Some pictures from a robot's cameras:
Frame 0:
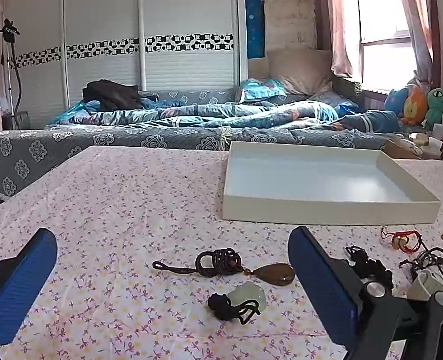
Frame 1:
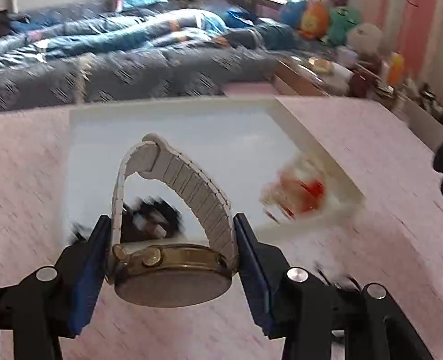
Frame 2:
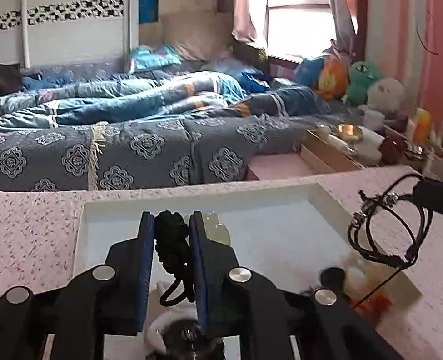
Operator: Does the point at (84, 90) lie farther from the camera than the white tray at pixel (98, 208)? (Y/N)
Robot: Y
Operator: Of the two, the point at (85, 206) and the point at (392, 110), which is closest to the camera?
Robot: the point at (85, 206)
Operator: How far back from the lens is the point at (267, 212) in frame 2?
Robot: 39 cm
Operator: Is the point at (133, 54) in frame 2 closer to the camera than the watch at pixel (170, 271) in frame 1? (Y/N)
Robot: N
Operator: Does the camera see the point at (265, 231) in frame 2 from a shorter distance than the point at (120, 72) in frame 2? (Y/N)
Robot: Y
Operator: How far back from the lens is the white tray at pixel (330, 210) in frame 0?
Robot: 33 cm
